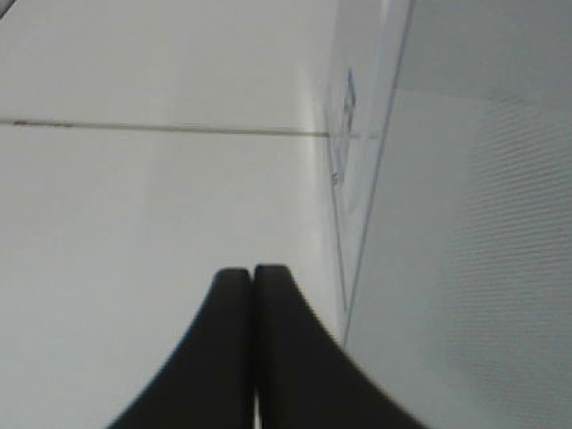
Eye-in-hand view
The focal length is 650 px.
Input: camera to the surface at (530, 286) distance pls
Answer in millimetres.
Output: 261 mm
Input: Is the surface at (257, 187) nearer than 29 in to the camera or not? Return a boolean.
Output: true
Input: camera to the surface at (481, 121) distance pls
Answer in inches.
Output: 9.7 in
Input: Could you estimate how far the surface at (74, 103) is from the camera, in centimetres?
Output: 60.2 cm
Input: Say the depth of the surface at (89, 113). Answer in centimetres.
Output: 59.2 cm
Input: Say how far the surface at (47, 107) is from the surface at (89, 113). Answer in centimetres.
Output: 4.1 cm
